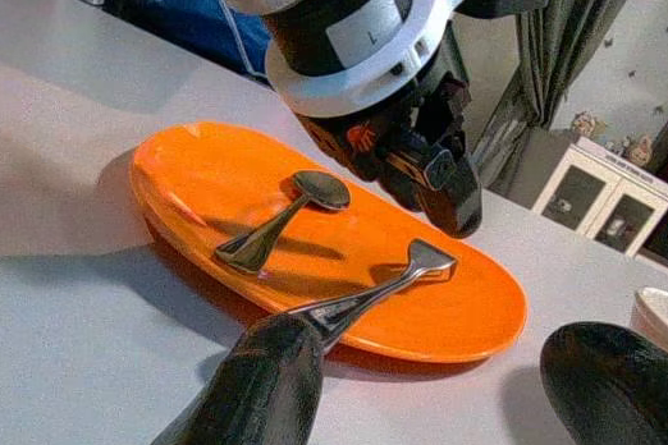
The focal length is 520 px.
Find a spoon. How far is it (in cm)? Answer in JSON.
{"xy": [245, 253], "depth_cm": 20.9}
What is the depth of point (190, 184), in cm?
25.8
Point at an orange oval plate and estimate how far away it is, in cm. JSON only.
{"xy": [209, 180], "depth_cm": 27.6}
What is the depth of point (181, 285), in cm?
19.0
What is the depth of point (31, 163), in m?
0.220
